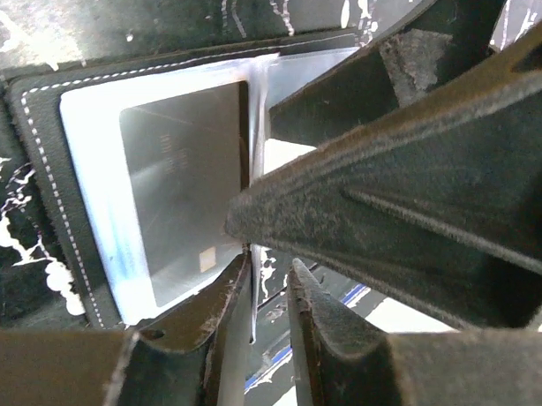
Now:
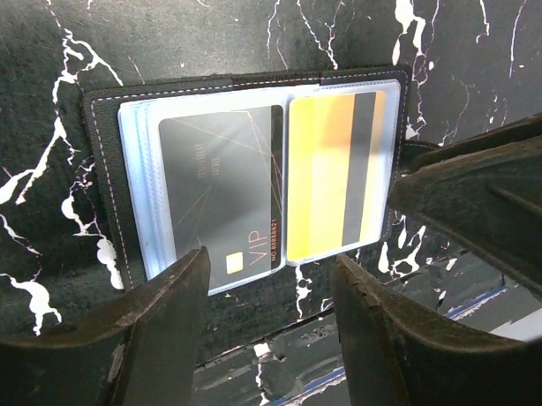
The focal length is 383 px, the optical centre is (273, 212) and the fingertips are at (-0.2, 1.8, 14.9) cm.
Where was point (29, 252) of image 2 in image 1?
out of view
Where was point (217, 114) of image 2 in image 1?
[180, 97]
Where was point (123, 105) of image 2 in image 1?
[64, 95]
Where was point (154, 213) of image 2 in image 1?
[117, 222]
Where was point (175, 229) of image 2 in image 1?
[144, 237]
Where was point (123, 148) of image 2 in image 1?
[70, 150]
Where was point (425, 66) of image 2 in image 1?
[370, 27]
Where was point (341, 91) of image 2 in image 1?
[300, 59]
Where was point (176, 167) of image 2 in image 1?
[141, 165]
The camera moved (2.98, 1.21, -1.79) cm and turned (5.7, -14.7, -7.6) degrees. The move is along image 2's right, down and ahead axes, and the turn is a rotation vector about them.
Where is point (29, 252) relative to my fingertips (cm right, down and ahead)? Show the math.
In image 1: out of view, so can't triangulate
Depth ≈ 15.4 cm
Right of the camera ≈ -10.0 cm
Down from the camera ≈ 1.6 cm
Offset = (right, down, depth) − fingertips = (-10.0, 1.6, 15.4) − (-0.2, 1.8, 14.9) = (-9.8, -0.2, 0.5) cm
Would the fingertips close on that exact spot? no
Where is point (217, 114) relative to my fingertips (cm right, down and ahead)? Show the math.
In image 1: (180, 97)
Lens distortion: small
Without the rotation = (180, 97) rotated by (-5.7, 14.7, 7.6) degrees = (294, 135)
Disparity in x = 294 − 217 = 77 px
Pixels from centre = 294 − 273 = 21 px
Depth = (focal length × move right − pixels from centre × move ahead) ÷ disparity = (383 × 2.98 − 21 × (-1.79)) ÷ 77 = (1141.34 − (-37.59)) ÷ 77 = 1178.93 ÷ 77 = 15.3 cm
Right of the camera = (x − centre x) × depth ÷ focal length = (217 − 273) × 15.3 ÷ 383 = -2.2 cm
Down from the camera = (y − centre y) × depth ÷ focal length = (114 − 212) × 15.3 ÷ 383 = -3.9 cm
Offset = (right, down, depth) − fingertips = (-2.2, -3.9, 15.3) − (-0.2, 1.8, 14.9) = (-2.0, -5.7, 0.4) cm
Would the fingertips close on that exact spot? no
